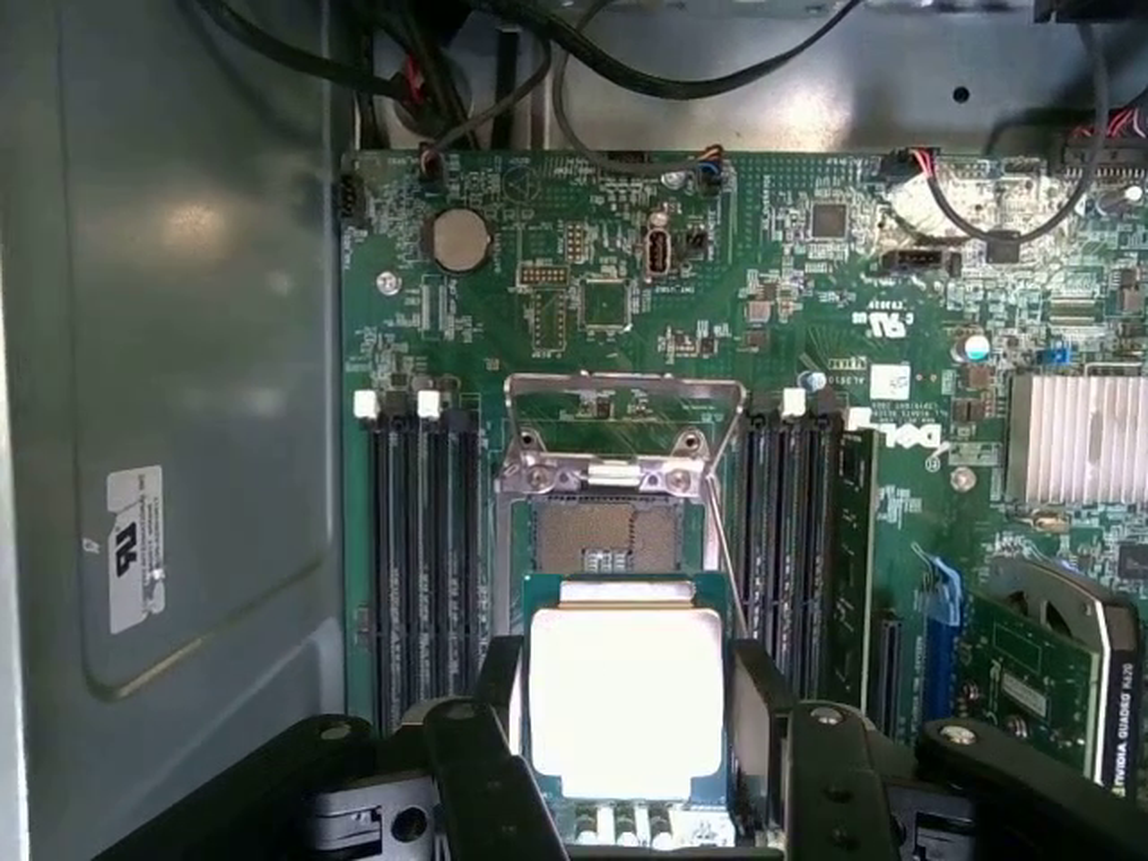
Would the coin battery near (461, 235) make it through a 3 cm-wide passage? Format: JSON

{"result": true}

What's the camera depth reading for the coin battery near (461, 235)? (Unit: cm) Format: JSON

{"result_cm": 23.3}

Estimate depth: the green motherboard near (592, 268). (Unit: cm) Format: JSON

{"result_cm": 23.8}

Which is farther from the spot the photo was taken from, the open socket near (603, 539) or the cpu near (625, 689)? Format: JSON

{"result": "open socket"}

